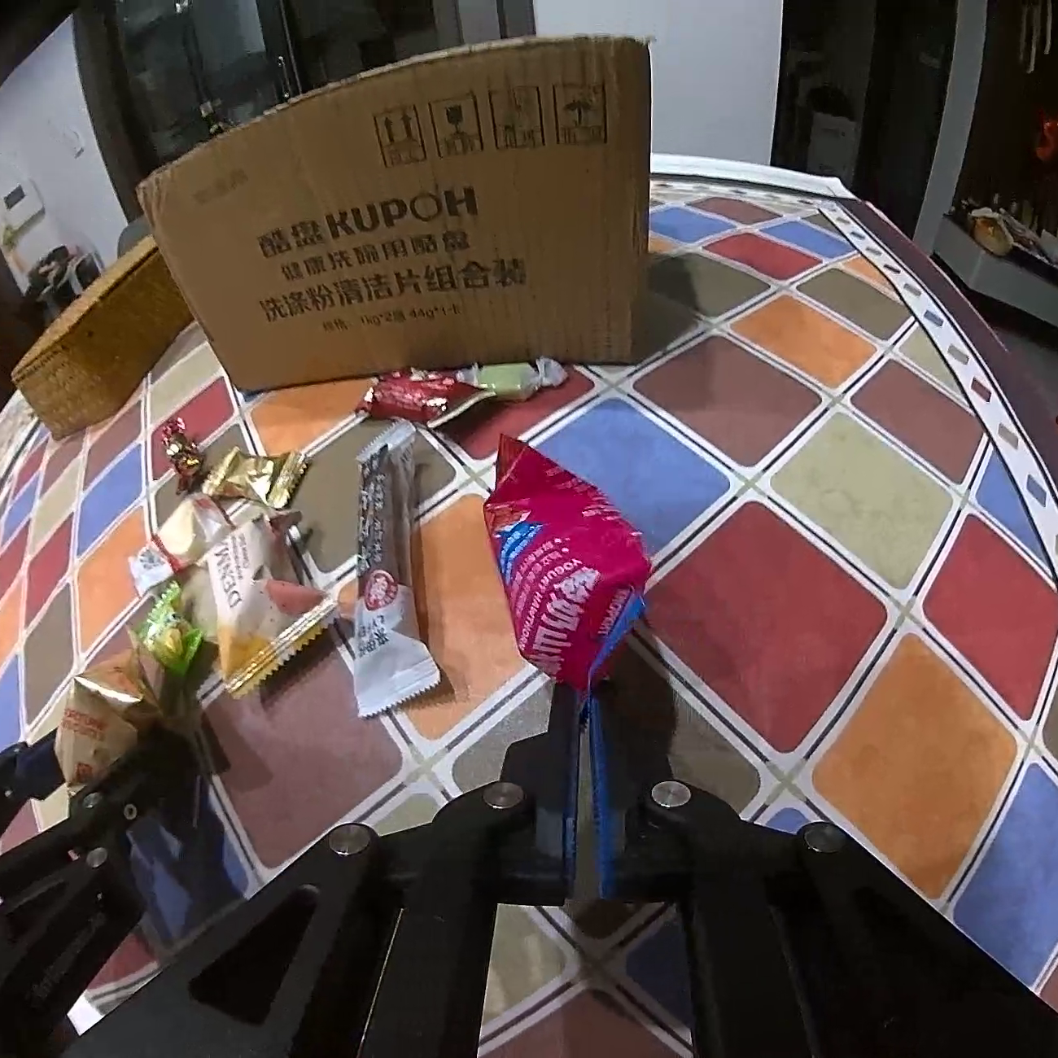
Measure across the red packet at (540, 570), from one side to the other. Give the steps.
Real size ≈ 3.6 cm
Edge pixels: (511, 616), (595, 487)
Size in pixels = sqrt((595 - 511)^2 + (616 - 487)^2) = 154 px
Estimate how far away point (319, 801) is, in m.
0.13
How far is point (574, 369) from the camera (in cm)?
22.0
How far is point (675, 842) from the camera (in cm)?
7.1
